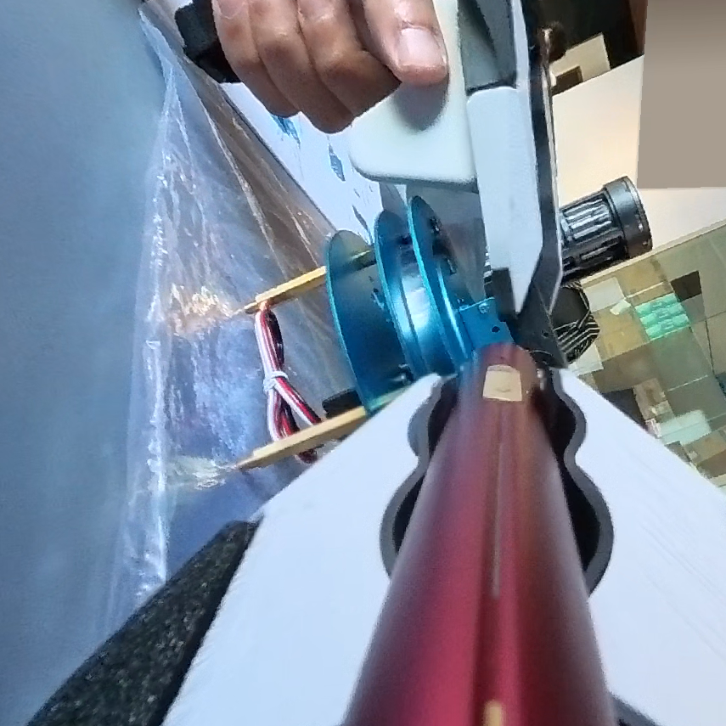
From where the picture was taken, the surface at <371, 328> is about 8.0 in away.
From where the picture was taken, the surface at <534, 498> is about 3.3 in away.
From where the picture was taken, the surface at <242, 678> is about 2.8 in away.
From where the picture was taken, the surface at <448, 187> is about 8.6 in away.
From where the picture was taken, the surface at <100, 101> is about 9.4 in away.
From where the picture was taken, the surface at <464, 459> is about 3.7 in away.
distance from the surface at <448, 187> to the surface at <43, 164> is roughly 4.2 in
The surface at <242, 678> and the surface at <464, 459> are 1.5 in apart.
